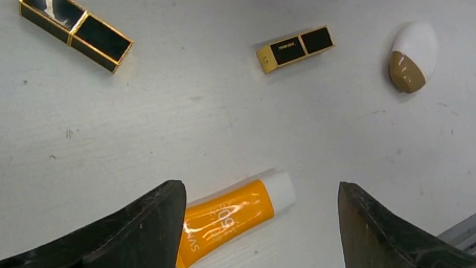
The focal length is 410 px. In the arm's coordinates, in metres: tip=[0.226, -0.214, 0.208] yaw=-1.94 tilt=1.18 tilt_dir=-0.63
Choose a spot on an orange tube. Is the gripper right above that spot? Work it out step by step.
Orange tube: pixel (213, 221)
Spot straight below the gripper: (134, 214)
Offset right in the picture ≈ 0.058 m
Offset up in the picture ≈ -0.005 m
Picture right, in the arm's axes = (cos(yaw), sin(yaw)) = (cos(-1.94), sin(-1.94)) = (-0.361, -0.933)
Picture up, in the arm's axes = (-sin(yaw), cos(yaw)) = (0.933, -0.361)
Move = offset right × picture right + offset up × picture up = 0.058 × (-0.361, -0.933) + (-0.005) × (0.933, -0.361) = (-0.026, -0.052) m
New position = tip + move = (0.226, -0.214) + (-0.026, -0.052) = (0.200, -0.266) m
Distance to move = √((-0.026)² + (-0.052)²) = 0.058 m
Lined up (within 0.02 m)? 0.058 ≥ 0.02, so no
